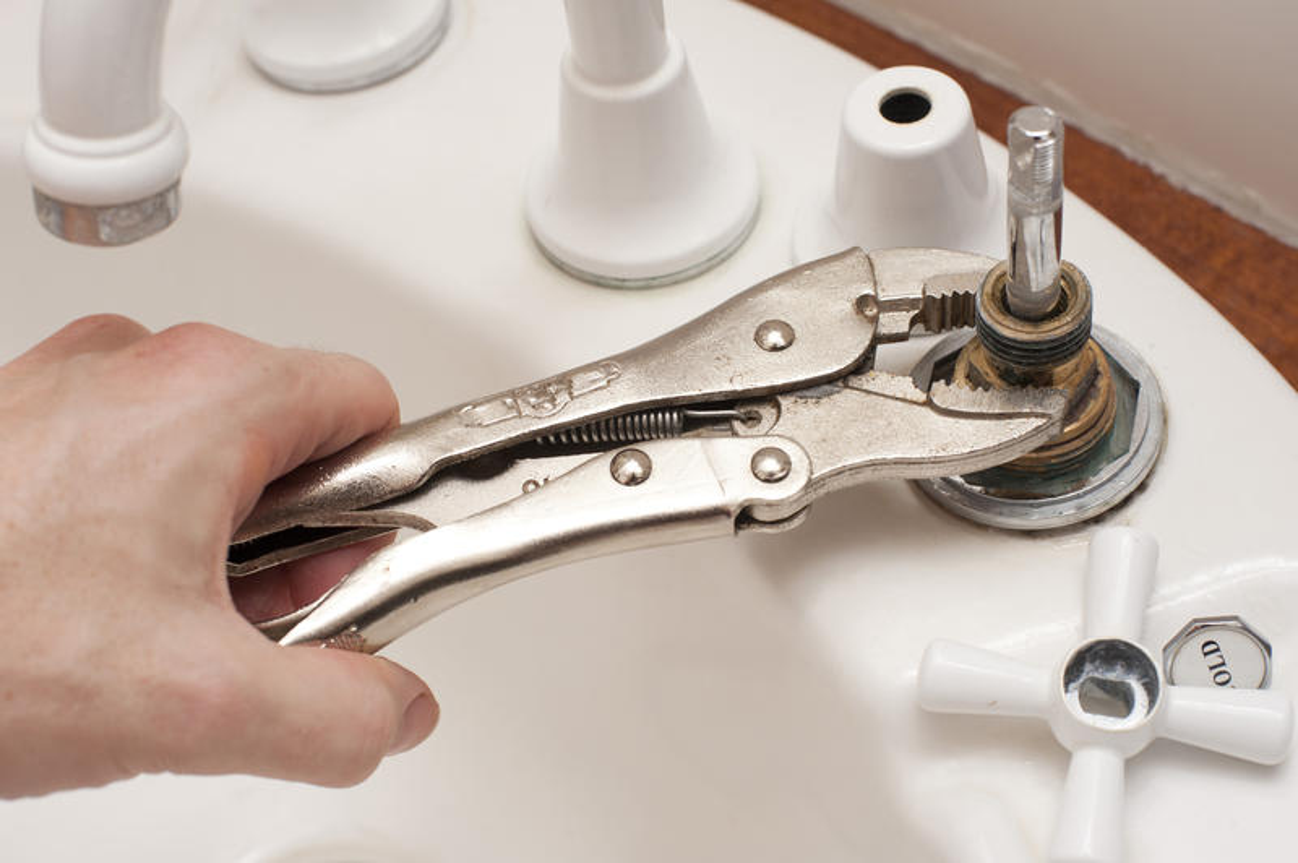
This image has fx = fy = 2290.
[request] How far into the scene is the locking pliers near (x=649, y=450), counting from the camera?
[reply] 43.1 cm
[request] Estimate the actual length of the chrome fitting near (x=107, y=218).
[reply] 2.5 cm
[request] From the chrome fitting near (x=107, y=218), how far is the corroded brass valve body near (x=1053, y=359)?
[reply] 17.3 cm
